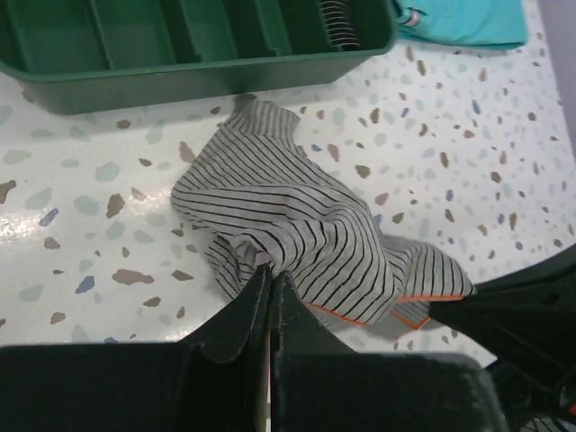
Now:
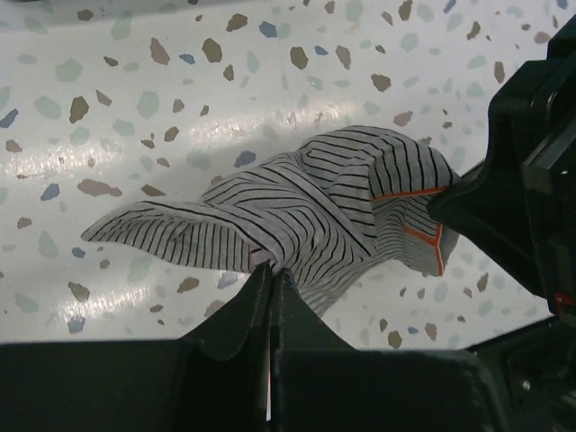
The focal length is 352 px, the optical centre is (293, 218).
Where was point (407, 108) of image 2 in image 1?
[384, 190]
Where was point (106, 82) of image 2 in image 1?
[141, 180]
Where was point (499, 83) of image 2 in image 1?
[446, 168]
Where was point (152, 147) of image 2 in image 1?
[181, 235]
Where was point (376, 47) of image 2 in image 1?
[357, 144]
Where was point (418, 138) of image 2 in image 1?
[393, 214]
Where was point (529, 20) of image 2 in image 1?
[458, 121]
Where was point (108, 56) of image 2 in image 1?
[143, 157]
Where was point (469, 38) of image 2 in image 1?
[420, 135]
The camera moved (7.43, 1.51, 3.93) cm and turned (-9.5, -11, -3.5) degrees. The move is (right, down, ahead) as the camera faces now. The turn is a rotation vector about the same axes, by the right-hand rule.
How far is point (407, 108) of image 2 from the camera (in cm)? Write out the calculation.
In image 1: (384, 190)
Lens distortion: small
With the camera's turn undone = (384, 190) rotated by (9.5, 11, 3.5) degrees = (468, 134)
Parallax in x = 468 - 407 = 61 px
Pixels from centre = 468 - 293 = 175 px
Depth = (focal length × move right - pixels from centre × move ahead) / parallax = (352 × 7.43 - 175 × 3.93) / 61 = (2615.36 - 687.75) / 61 = 1927.61 / 61 = 31.6 cm
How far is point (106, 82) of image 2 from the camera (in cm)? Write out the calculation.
In image 1: (141, 180)
Lens distortion: small
With the camera's turn undone = (141, 180) rotated by (9.5, 11, 3.5) degrees = (217, 116)
Parallax in x = 217 - 106 = 111 px
Pixels from centre = 217 - 293 = -76 px
Depth = (focal length × move right - pixels from centre × move ahead) / parallax = (352 × 7.43 - (-76) × 3.93) / 111 = (2615.36 - (-298.68)) / 111 = 2914.04 / 111 = 26.3 cm
